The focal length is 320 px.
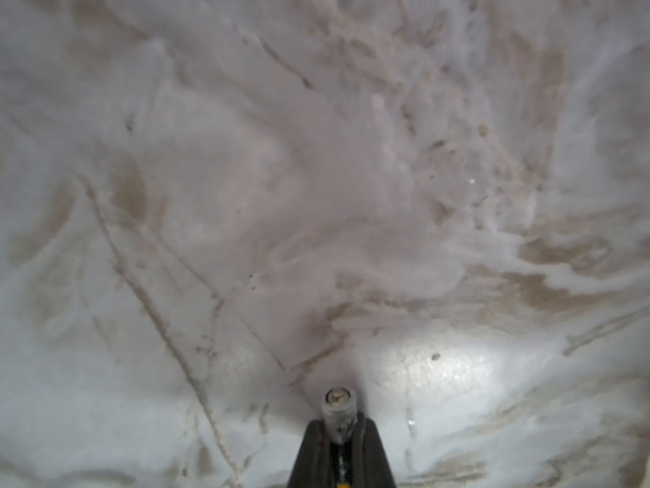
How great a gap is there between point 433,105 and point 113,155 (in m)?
0.07

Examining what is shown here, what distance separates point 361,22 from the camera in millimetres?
68

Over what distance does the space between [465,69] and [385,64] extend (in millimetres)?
17

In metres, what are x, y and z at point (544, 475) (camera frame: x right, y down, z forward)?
(0.073, 0.071, 0.098)

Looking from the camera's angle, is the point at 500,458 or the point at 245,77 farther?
the point at 500,458

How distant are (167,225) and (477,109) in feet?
0.26

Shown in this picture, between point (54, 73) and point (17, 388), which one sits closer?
point (54, 73)

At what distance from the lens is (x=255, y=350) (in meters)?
0.09

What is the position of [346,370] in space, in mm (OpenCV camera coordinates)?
(6, 34, 91)

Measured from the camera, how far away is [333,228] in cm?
8.0

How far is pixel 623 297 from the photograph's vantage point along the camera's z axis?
0.264ft

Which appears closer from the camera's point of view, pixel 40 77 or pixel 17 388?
pixel 40 77

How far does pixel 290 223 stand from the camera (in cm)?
8.0

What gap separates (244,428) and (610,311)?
0.11m

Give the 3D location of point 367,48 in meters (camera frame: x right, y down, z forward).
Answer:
(0.009, -0.039, 0.069)

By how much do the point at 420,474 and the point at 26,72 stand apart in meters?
0.14

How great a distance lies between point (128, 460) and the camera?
0.10 meters

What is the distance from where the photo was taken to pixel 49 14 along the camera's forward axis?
7.1 cm

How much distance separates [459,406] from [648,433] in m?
0.06

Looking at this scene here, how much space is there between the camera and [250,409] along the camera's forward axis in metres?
0.10

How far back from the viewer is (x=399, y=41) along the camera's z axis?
68 millimetres
